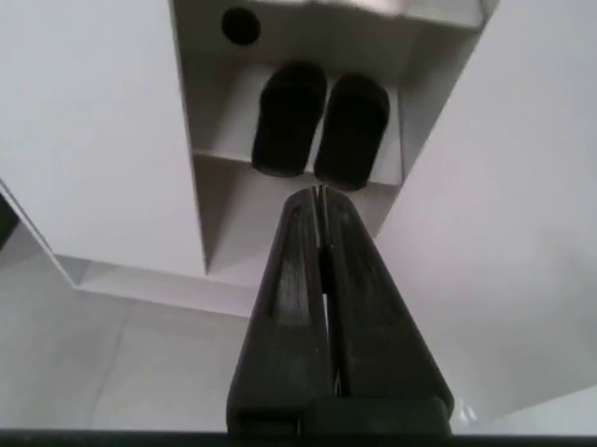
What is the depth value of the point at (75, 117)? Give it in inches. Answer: 18 in
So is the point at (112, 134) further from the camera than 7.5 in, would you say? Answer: yes
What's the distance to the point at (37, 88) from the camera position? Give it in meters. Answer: 0.43 m
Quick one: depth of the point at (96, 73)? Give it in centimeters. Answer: 40 cm
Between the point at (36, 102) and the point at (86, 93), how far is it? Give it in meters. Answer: 0.07 m
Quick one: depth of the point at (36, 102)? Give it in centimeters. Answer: 45 cm
